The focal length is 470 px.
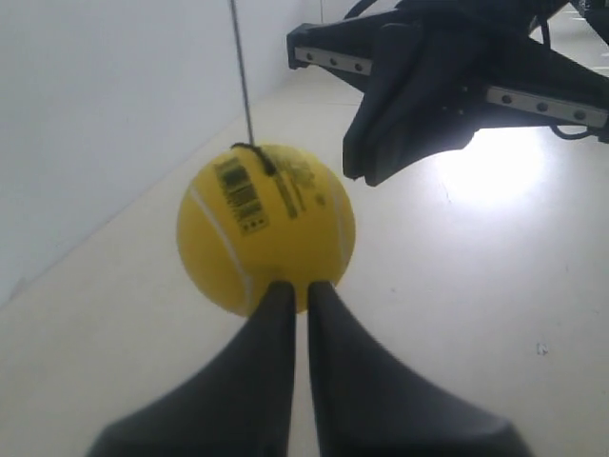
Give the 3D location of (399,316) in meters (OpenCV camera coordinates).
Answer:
(0.082, 0.092, 0.398)

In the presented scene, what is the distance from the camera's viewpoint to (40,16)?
431 mm

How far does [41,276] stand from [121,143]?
0.172 m

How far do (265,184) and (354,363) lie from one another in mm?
69

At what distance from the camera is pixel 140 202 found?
0.597 metres

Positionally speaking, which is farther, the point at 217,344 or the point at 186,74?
the point at 186,74

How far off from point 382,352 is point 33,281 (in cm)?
49.7

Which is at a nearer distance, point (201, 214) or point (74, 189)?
point (201, 214)

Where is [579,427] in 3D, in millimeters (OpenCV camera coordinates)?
(178, 142, 304)

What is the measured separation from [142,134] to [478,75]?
1.582 ft

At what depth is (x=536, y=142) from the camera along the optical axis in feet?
2.159

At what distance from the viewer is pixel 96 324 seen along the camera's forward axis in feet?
1.379

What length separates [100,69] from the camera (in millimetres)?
507

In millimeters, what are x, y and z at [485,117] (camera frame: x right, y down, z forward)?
(78, -38, 200)

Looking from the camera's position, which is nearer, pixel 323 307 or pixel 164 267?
pixel 323 307

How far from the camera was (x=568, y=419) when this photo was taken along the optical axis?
0.310 m

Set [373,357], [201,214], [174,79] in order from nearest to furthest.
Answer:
[373,357] < [201,214] < [174,79]

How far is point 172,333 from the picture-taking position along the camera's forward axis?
402 mm

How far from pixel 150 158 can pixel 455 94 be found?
1.613 ft

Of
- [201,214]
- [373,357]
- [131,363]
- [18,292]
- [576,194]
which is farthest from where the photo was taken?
[576,194]

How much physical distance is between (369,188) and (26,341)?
39.3 cm

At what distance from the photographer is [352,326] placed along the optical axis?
8.8 centimetres

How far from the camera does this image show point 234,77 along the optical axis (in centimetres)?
77.5
